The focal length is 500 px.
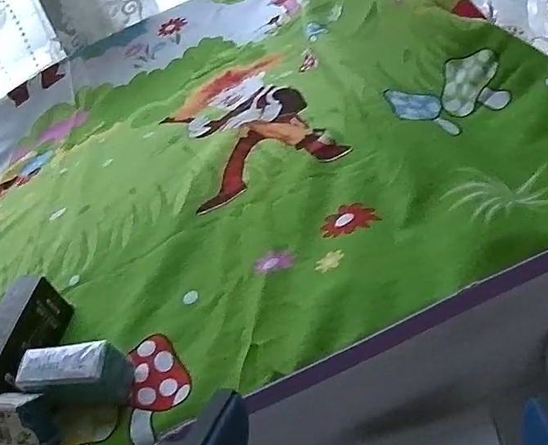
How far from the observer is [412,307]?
0.770ft

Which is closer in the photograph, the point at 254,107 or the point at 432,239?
the point at 432,239

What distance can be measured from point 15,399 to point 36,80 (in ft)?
1.965

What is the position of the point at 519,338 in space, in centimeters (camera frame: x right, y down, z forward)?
(13.8, 6.6, 25.5)

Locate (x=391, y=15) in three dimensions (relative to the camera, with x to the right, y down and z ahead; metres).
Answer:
(0.094, -0.182, 0.400)

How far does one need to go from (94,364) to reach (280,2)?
0.529 metres

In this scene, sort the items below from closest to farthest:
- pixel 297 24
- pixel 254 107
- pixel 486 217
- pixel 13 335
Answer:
1. pixel 486 217
2. pixel 13 335
3. pixel 254 107
4. pixel 297 24

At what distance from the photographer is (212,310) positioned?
28.9 cm

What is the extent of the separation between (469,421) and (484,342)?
46mm

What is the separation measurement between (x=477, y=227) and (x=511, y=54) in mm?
144

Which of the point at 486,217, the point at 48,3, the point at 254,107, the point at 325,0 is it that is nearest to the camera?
the point at 486,217

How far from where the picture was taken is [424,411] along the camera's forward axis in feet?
0.903

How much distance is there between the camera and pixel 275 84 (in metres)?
0.483

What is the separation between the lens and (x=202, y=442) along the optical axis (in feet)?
0.309

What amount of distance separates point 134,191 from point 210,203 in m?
0.101

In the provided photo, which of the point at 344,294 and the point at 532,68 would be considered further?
the point at 532,68

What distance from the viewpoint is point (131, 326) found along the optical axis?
11.98 inches

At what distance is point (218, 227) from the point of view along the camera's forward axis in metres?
0.344

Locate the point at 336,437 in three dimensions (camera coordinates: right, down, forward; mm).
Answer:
(32, 123, 267)

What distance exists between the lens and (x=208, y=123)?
1.565 feet

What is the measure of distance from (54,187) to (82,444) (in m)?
0.337

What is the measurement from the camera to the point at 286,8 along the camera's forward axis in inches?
23.46
